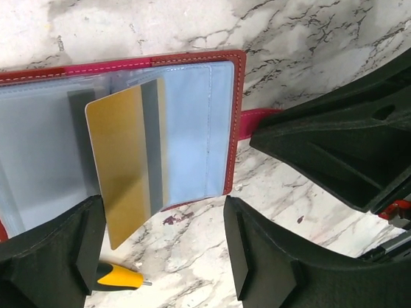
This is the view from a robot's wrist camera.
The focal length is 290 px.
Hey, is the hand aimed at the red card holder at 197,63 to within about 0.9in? no
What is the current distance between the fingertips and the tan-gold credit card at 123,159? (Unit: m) 0.030m
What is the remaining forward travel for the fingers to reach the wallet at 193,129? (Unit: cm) 4.8cm
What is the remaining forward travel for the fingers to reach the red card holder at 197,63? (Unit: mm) 64mm
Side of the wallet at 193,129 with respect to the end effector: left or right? right
